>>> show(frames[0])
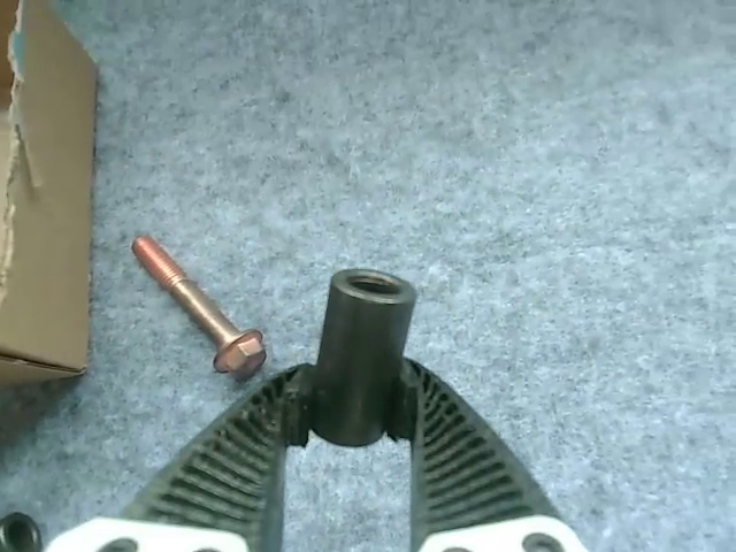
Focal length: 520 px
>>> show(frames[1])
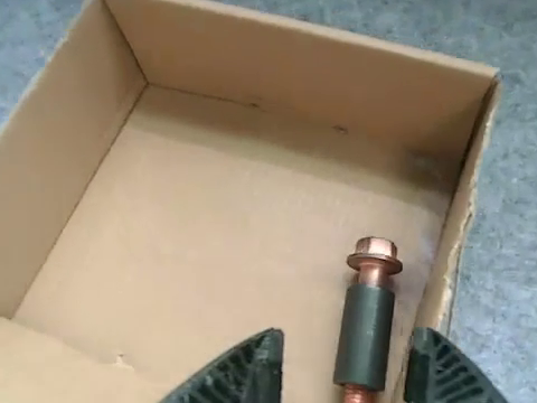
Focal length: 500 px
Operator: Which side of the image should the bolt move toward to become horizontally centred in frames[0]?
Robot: right
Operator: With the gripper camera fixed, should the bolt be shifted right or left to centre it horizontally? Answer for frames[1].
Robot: left
